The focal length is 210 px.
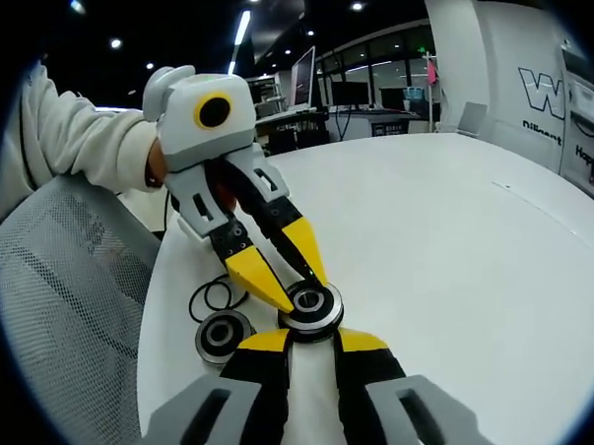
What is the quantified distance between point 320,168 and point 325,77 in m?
4.54

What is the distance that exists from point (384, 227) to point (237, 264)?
0.16 m

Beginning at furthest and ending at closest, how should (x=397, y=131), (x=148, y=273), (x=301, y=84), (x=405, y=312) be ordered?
(x=397, y=131) > (x=301, y=84) > (x=148, y=273) > (x=405, y=312)

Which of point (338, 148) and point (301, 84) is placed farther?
point (301, 84)

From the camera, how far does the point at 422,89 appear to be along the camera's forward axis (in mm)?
1836

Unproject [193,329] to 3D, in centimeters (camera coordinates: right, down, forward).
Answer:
(-8.3, 8.3, 13.5)

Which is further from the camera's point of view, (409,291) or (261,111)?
(261,111)

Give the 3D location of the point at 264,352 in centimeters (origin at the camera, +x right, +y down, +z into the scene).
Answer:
(-1.5, 5.9, 8.0)

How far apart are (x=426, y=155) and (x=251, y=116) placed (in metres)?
0.46

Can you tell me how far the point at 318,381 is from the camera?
3.68 inches

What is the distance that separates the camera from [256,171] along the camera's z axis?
161 millimetres

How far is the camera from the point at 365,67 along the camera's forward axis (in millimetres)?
3127

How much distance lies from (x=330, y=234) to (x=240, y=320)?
5.03 inches

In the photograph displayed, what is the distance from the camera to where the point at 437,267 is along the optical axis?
0.15 m

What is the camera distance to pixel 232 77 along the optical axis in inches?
4.56

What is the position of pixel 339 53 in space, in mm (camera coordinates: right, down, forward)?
(866, -3742, 3411)

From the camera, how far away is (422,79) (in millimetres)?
2297

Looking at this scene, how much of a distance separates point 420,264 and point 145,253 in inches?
13.22

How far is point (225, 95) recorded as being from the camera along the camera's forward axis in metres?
0.12

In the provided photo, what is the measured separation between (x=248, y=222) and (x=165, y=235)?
0.15 metres

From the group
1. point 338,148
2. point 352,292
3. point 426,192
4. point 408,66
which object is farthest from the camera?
point 408,66

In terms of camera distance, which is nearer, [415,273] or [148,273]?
[415,273]

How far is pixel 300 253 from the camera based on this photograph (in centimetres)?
13.2
